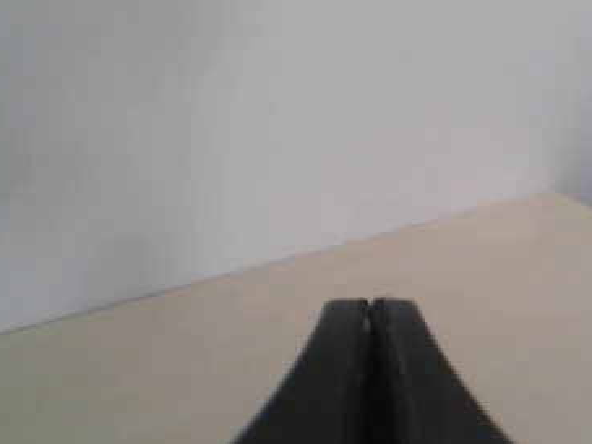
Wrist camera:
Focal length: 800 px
Distance from point 85,29 to point 477,154?
A) 80.0 cm B) 54.1 cm
Answer: B
What's the z-distance of point 85,29 from the camera?
A) 35.2 cm B) 65.8 cm C) 18.8 cm
Answer: B
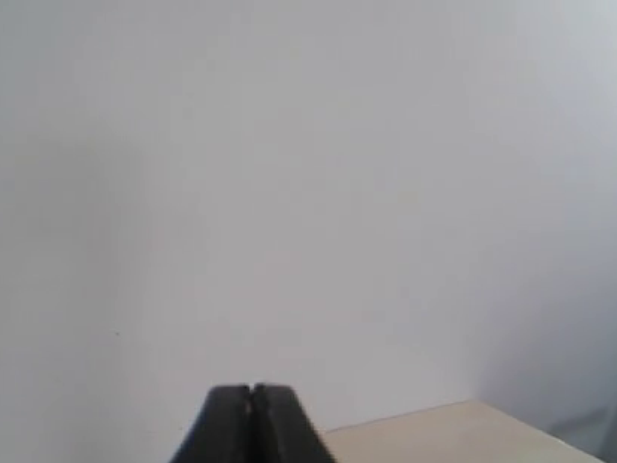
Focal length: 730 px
Distance from point 38,421 to point 532,205?
A) 124.0 cm B) 196.2 cm C) 78.4 cm
Answer: C
What's the z-distance of point 169,32 from the camera?
A) 111.3 cm B) 70.7 cm
Answer: B
